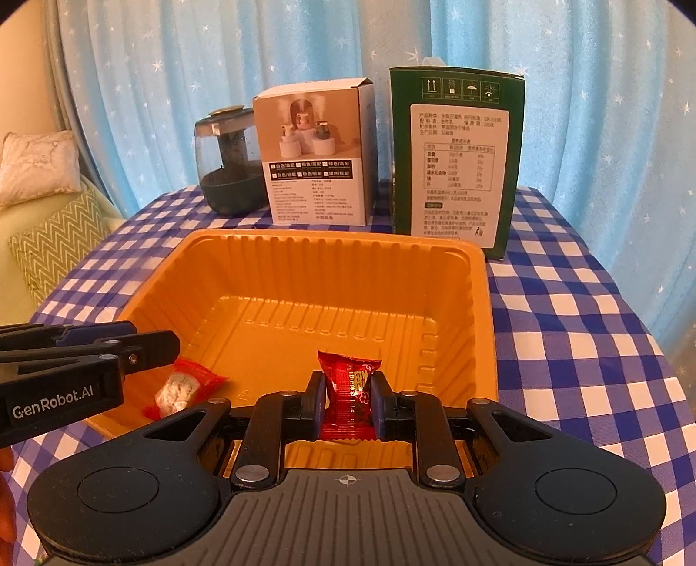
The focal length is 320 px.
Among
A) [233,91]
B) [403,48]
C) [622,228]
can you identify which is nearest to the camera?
[403,48]

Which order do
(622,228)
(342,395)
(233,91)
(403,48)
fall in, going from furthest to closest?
(233,91) → (622,228) → (403,48) → (342,395)

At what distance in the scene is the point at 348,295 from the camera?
11.29 inches

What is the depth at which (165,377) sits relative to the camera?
0.819 feet

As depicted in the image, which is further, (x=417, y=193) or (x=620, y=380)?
(x=417, y=193)

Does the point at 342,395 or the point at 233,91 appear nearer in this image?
the point at 342,395

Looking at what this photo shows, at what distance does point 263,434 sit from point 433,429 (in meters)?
0.04

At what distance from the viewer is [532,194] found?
1.623 feet

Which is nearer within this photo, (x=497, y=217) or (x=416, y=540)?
(x=416, y=540)

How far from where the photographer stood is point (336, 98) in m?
0.32

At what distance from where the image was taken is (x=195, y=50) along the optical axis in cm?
58.8

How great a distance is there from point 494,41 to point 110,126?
1.25m

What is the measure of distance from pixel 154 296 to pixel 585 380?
0.38m

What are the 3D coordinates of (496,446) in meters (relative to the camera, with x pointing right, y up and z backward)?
(0.033, -0.032, -0.062)

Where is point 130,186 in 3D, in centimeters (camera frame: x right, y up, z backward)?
(-87.1, 46.1, -104.1)

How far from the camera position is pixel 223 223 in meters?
0.47

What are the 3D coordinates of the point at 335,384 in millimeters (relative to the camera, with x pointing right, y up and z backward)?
(-5, -36, -139)

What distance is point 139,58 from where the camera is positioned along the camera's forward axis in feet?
2.02

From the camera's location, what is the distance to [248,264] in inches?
11.66

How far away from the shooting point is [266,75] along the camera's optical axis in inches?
22.93

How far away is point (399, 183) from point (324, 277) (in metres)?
0.12

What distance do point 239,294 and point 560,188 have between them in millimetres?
635

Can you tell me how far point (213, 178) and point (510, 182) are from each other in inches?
16.76
